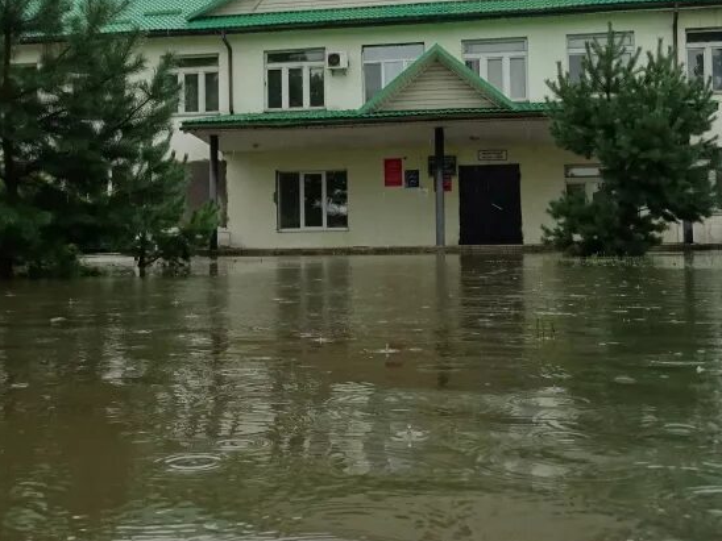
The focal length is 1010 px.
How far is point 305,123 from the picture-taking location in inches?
964

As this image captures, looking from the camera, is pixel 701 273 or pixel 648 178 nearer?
pixel 701 273

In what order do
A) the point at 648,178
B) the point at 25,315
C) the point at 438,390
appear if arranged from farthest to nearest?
1. the point at 648,178
2. the point at 25,315
3. the point at 438,390

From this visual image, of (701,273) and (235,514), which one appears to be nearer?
(235,514)

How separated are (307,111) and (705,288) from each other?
1792 centimetres

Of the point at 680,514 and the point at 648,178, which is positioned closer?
the point at 680,514

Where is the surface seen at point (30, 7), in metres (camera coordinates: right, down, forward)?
(-4.66, -3.72, 13.81)

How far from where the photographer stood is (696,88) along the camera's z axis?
18819 mm

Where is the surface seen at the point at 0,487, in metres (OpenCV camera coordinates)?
(-1.04, 0.62, 2.90)

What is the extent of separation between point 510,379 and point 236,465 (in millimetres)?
1971

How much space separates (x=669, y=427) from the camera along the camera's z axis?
143 inches

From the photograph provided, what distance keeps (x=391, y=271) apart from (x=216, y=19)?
49.2 ft

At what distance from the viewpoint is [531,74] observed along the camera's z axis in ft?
88.3

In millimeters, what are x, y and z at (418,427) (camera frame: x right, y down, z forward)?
(205, 565, 3710)

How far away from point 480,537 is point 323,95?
86.0ft

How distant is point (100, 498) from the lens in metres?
2.79

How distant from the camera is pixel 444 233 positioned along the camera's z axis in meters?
26.4

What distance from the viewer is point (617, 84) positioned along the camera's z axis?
18.9 m

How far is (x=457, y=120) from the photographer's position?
79.0 feet

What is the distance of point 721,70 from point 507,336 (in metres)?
22.4

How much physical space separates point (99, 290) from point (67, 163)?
286 cm

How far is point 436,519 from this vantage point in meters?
2.56

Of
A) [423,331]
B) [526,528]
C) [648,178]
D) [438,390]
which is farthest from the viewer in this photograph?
[648,178]
